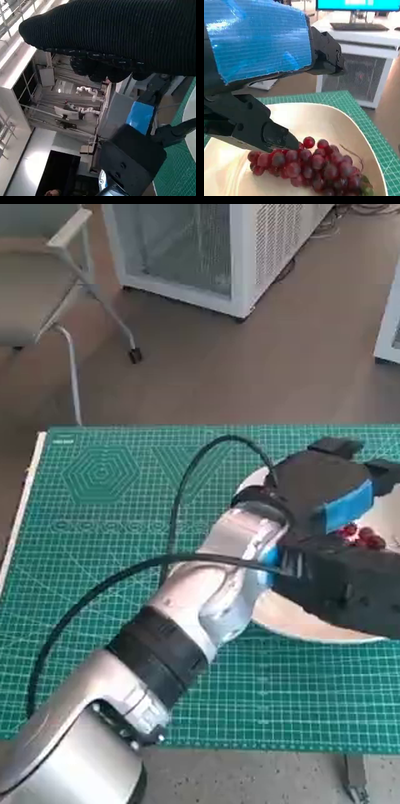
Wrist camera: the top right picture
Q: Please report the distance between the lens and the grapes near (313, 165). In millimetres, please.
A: About 216 millimetres.
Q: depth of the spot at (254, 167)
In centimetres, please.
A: About 23.9 centimetres.
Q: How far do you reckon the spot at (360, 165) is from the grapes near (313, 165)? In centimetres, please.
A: About 7.5 centimetres.
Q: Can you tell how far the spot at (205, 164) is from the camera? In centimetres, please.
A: About 20.9 centimetres.
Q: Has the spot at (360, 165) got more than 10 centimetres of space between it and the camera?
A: Yes.
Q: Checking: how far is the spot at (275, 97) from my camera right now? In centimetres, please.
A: About 44.9 centimetres.
